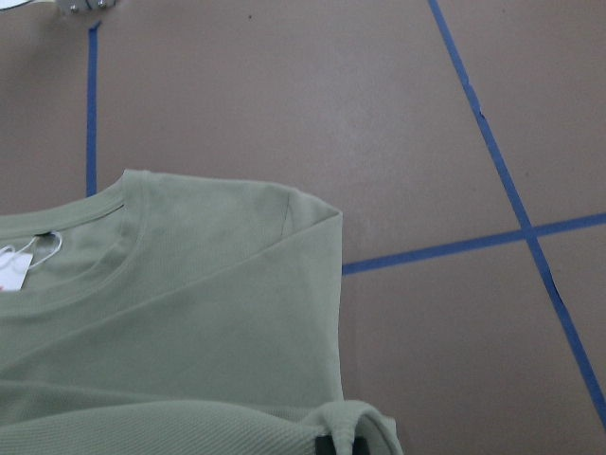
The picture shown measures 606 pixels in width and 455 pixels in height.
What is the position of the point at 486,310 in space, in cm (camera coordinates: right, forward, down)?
(15.4, 37.0, 7.1)

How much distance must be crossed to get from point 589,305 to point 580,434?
103 millimetres

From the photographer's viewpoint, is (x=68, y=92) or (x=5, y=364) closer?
(x=5, y=364)

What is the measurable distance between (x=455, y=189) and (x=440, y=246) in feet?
0.205

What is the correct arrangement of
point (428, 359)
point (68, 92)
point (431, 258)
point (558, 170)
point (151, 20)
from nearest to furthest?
1. point (428, 359)
2. point (431, 258)
3. point (558, 170)
4. point (68, 92)
5. point (151, 20)

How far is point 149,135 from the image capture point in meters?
0.455

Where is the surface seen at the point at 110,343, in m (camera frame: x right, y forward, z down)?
(-0.162, 0.367, 0.098)

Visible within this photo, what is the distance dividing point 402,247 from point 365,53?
233 mm

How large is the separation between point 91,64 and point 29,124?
9.6cm

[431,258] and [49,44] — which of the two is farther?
[49,44]

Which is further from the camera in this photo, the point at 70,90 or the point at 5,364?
the point at 70,90

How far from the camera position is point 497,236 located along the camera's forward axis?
0.396m

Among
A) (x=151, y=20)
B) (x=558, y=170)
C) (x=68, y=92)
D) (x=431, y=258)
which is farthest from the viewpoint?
(x=151, y=20)

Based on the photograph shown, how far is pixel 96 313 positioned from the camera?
377mm

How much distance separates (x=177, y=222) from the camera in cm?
41.2

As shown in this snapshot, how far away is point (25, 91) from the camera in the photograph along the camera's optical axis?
485 millimetres

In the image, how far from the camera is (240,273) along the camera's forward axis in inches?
15.20

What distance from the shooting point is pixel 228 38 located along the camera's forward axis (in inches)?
19.90

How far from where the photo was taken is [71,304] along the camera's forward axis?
381 millimetres

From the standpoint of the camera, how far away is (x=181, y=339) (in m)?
0.365

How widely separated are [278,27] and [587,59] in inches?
13.52

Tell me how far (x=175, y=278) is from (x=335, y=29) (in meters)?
0.332

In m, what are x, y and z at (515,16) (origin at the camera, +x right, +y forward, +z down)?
(0.244, 0.503, -0.241)
